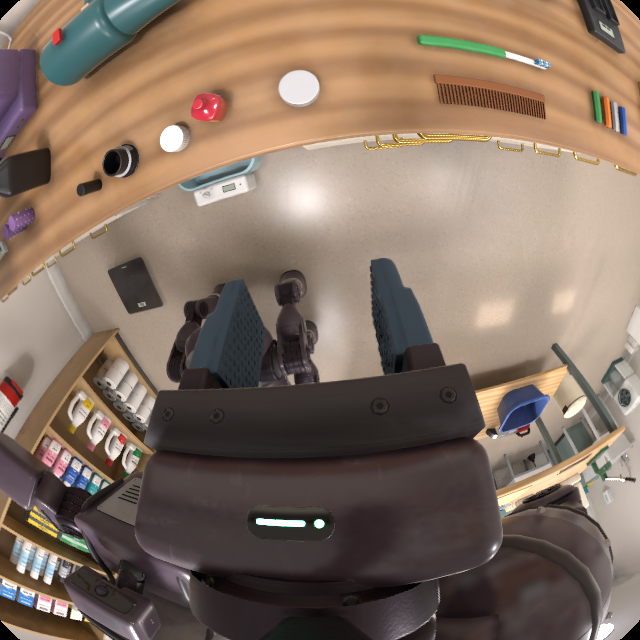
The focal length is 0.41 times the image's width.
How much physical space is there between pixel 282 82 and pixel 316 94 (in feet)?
0.116

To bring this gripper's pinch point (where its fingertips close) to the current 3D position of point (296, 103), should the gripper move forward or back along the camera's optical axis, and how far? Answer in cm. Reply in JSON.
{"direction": "forward", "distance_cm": 6.0}

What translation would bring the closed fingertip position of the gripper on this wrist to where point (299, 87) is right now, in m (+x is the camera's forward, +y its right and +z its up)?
(0.050, -0.015, 0.208)

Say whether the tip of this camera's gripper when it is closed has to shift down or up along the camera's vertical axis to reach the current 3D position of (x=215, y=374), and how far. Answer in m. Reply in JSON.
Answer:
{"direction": "down", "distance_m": 0.030}

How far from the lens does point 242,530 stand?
43 millimetres

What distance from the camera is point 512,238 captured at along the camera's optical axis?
40.25 inches

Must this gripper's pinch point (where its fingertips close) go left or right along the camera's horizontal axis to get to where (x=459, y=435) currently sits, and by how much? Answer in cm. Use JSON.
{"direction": "right", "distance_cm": 3.7}

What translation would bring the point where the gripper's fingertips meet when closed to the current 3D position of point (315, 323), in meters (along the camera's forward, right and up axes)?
(1.197, -0.019, -0.028)

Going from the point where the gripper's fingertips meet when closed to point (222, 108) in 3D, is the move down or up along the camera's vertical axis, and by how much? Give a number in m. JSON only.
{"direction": "up", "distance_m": 0.194}

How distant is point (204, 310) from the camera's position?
94.2 centimetres

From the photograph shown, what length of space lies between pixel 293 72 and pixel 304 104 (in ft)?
0.121

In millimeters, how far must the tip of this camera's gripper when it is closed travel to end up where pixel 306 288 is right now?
1005

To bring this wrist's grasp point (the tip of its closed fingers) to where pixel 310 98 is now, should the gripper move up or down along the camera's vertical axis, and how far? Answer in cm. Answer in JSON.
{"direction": "up", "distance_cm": 19.7}

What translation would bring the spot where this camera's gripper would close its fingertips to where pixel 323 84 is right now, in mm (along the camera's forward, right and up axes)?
(57, 7, 221)

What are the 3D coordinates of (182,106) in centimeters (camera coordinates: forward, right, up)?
(19.2, -14.8, 23.0)

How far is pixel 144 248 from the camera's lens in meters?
1.088

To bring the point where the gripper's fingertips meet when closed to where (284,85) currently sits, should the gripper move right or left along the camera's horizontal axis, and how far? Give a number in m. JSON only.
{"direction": "left", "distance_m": 0.030}

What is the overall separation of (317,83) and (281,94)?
36 millimetres

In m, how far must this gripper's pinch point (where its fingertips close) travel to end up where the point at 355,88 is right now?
0.229

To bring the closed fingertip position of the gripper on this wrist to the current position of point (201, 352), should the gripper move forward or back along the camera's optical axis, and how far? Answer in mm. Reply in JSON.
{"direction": "back", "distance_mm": 40}
